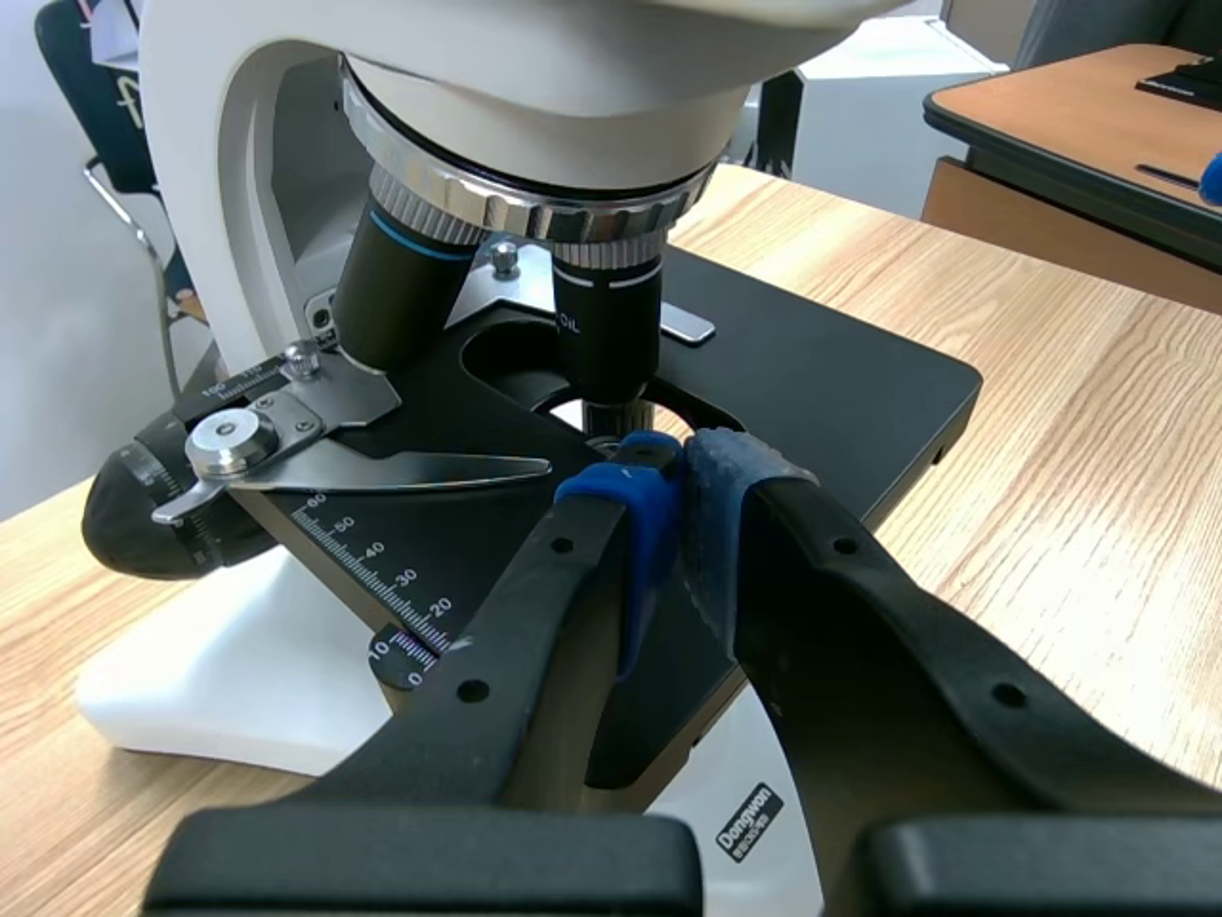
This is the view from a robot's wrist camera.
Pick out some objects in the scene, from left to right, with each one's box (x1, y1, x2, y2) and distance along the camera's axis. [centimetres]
1. brown desk: [0, 168, 1222, 917]; 39.6 cm
2. black chair: [34, 0, 202, 399]; 102.3 cm
3. white microscope: [78, 0, 897, 913]; 10.0 cm
4. brown desk: [922, 46, 1222, 311]; 78.2 cm

